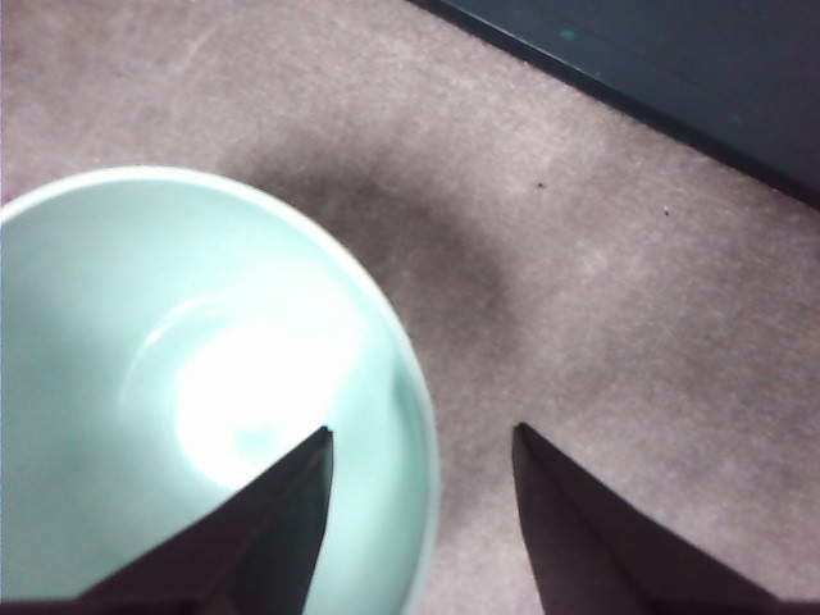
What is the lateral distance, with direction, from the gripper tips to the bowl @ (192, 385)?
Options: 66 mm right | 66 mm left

66 mm left

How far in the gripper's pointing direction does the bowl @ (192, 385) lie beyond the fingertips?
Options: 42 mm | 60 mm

42 mm

